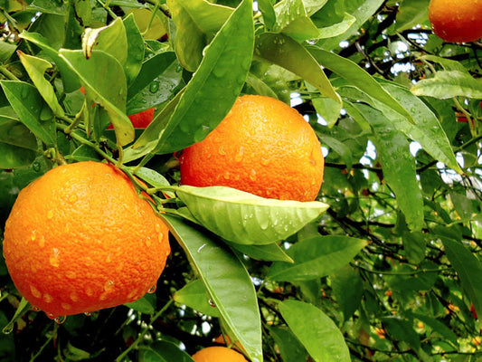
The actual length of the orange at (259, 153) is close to 7.5 centimeters.
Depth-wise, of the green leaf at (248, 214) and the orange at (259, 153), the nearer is the green leaf.
